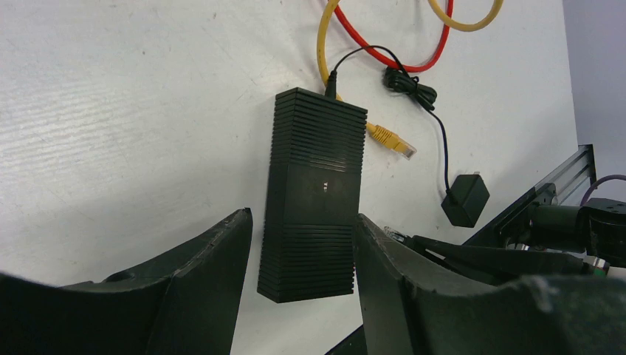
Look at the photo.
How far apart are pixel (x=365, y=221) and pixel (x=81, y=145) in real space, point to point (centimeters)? 15.0 centimeters.
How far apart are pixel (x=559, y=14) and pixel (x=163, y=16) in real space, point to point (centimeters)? 65.6 centimeters.
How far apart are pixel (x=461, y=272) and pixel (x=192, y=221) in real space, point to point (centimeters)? 21.5 centimeters.
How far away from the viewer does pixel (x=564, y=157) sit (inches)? 21.9 inches.
